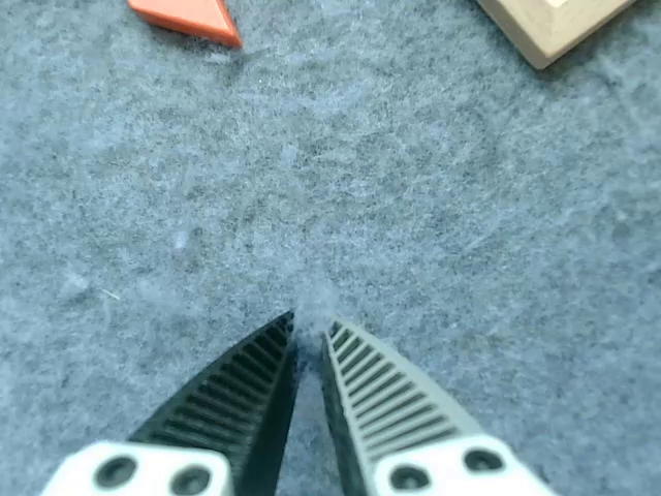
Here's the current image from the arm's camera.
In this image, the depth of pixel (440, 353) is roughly 128 mm.
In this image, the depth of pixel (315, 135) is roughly 136 mm.
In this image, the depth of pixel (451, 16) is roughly 133 mm.
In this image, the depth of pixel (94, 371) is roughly 140 mm.
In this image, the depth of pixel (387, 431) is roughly 84 mm.
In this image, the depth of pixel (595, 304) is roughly 125 mm.
